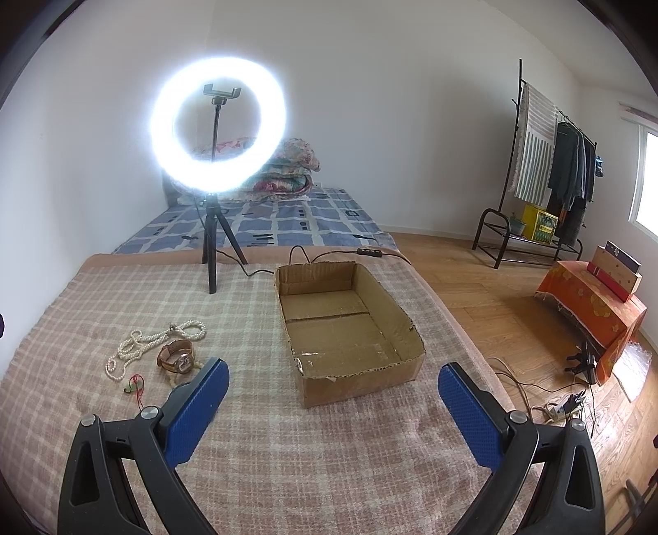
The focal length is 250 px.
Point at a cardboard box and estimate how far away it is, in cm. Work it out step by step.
Pixel: (353, 340)
Opposite edges: (288, 338), (405, 313)
Size in pixels = √((405 − 288)² + (338 − 313)²) = 120 px
True size ≈ 18.5 cm
Depth = focal length × true size ÷ size in pixels = 250 × 18.5 ÷ 120 = 38.5 cm
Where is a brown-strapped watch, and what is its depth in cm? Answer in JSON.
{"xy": [174, 361], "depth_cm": 31.6}
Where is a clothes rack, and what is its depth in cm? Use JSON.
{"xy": [501, 231], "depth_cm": 158.7}
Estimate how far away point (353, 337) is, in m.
0.400
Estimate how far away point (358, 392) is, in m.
0.295
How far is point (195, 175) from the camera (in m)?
0.406
